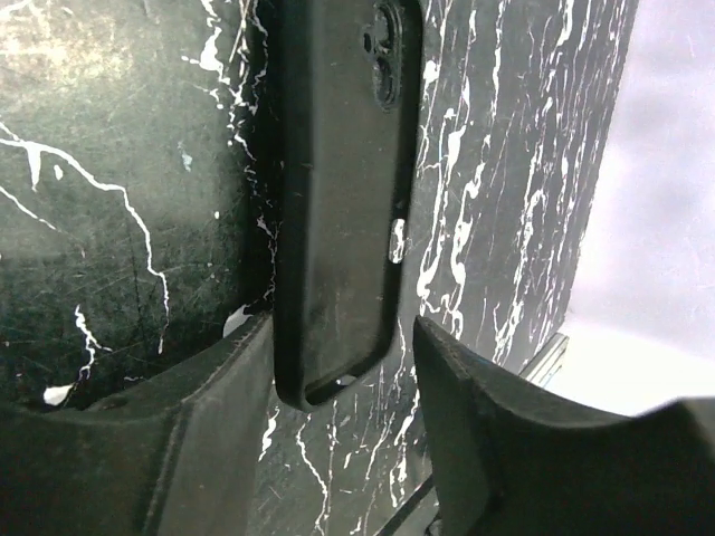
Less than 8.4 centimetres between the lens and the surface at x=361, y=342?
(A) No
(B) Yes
(A) No
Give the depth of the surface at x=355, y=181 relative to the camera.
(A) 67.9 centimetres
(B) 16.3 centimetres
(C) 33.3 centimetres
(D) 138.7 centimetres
(B) 16.3 centimetres
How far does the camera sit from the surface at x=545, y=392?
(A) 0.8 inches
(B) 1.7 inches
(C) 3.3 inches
(C) 3.3 inches
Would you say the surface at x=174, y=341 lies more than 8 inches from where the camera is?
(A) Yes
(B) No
(B) No
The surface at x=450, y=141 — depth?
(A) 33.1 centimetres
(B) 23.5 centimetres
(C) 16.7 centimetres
(B) 23.5 centimetres
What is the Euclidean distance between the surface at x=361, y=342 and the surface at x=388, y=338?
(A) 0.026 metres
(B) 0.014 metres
(B) 0.014 metres
